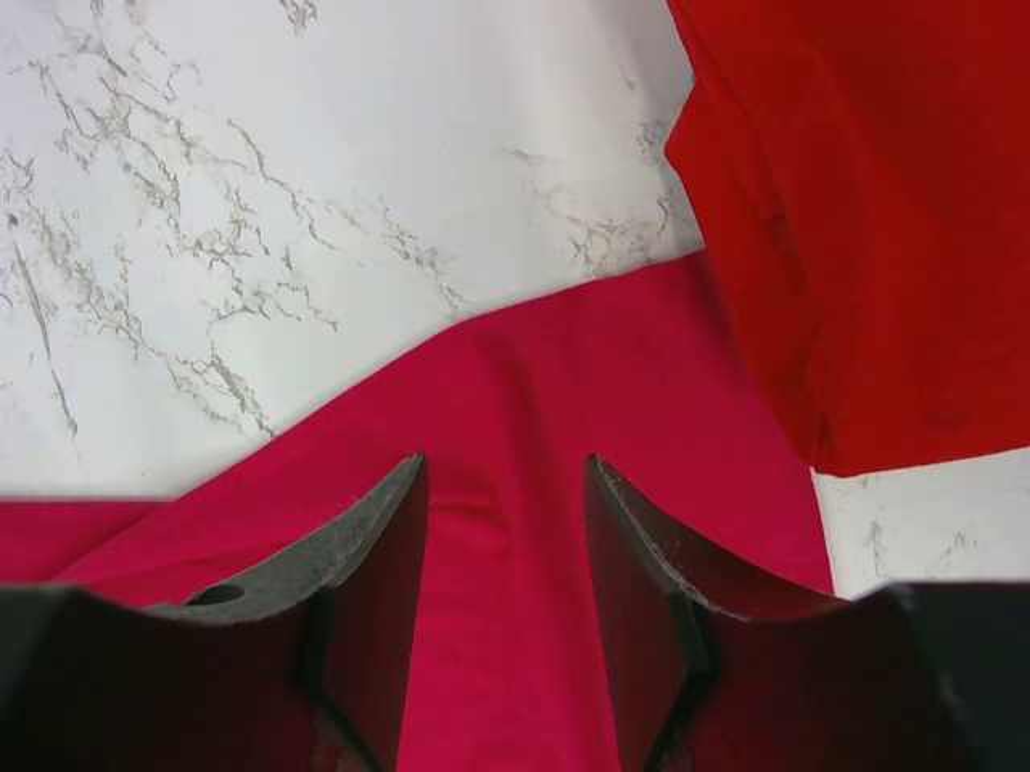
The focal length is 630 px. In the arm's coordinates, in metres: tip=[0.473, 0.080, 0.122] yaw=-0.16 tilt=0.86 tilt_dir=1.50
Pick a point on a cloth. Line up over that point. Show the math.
Cloth: at (848, 148)
Going straight down, the gripper lands at: (534, 437)
Offset right in the image ≈ 0.082 m
Offset up in the image ≈ 0.076 m
Image right, in the arm's axes = (cos(yaw), sin(yaw)) = (cos(-0.16), sin(-0.16)) = (0.987, -0.159)
Image up, in the arm's axes = (-sin(yaw), cos(yaw)) = (0.159, 0.987)
Move = offset right × image right + offset up × image up = 0.082 × (0.987, -0.159) + 0.076 × (0.159, 0.987) = (0.093, 0.062) m
Target = tip + move = (0.473, 0.080) + (0.093, 0.062) = (0.566, 0.142) m
Length of the move = √(0.093² + 0.062²) = 0.112 m
Lined up to begin with (within 0.02 m)? 0.112 ≥ 0.02, so no
